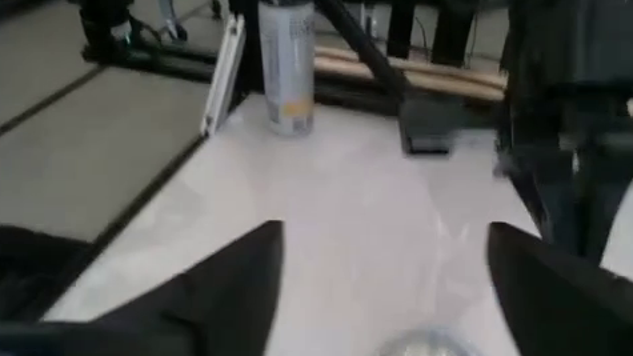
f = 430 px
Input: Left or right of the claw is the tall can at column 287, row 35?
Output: Horizontally, the tall can at column 287, row 35 is offset from the gripper to the left.
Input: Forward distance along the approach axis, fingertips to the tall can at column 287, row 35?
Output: Counting only the direction the gripper points, the tall can at column 287, row 35 is ahead of the jaw tips by 38.1 centimeters.
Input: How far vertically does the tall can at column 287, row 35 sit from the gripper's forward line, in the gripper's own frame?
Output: In the tool frame, the up-or-down offset from the tool line to the tall can at column 287, row 35 is 2.6 centimeters up.
